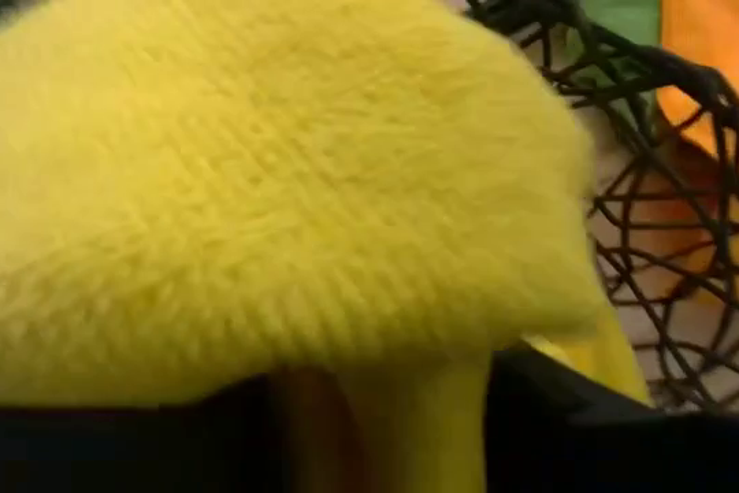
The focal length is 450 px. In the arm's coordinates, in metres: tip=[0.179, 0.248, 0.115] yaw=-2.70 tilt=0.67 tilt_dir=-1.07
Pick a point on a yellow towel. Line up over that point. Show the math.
Yellow towel: at (423, 403)
Going straight down, the gripper lands at: (377, 327)
Error right in the picture ≈ 0.005 m
Error up in the picture ≈ -0.017 m
Picture right, in the arm's axes = (cos(yaw), sin(yaw)) = (cos(-2.70), sin(-2.70)) = (-0.904, -0.427)
Picture up, in the arm's axes = (-sin(yaw), cos(yaw)) = (0.427, -0.904)
Move = error right · picture right + error up · picture up = 0.005 · (-0.904, -0.427) + (-0.017) · (0.427, -0.904) = (-0.012, 0.013) m
Goal = tip + move = (0.179, 0.248) + (-0.012, 0.013) = (0.167, 0.261) m
Distance to move = √((-0.012)² + 0.013²) = 0.018 m
Lined up already (within 0.02 m)? 0.018 < 0.02, so yes
